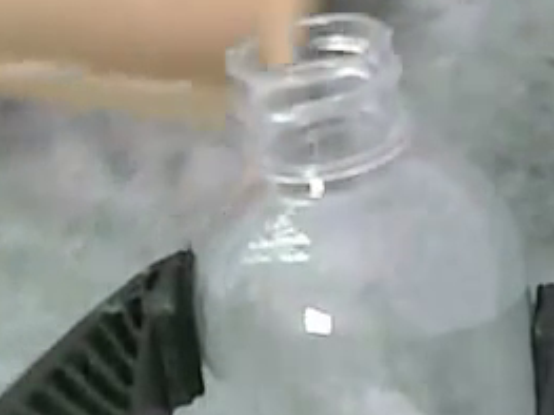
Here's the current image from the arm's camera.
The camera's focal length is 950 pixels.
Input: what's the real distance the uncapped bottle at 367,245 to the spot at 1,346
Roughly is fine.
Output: 13 cm.
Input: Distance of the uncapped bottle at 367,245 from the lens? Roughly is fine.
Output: 12 cm.
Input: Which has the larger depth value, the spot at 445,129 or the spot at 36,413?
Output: The spot at 445,129.
